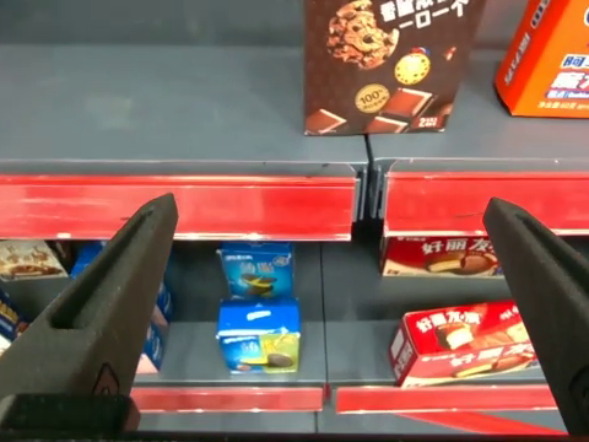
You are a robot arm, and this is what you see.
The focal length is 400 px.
Prompt: camera to the brown cookie box at x=388, y=62 distance pls
Report lengths in cm.
Response: 21.2

Prompt: From this vantage point, how far off is the point at x=141, y=112 in cm?
Response: 27.0

Prompt: how far away is the point at x=280, y=39 from the camera in this shot
Report lengths in cm.
Response: 32.9

Prompt: What distance separates the point at x=306, y=389 from the point at x=176, y=382 in cm?
Response: 17.7

Prompt: distance the point at x=421, y=208 and the brown cookie box at x=388, y=62
Report lengths in cm.
Response: 8.5

Prompt: Measure how far the point at x=34, y=387 and the point at x=280, y=39 are from each other. Report lengths in cm.
Response: 31.9

Prompt: What's the depth of the point at x=34, y=387 in this frame in cm?
Response: 6.5

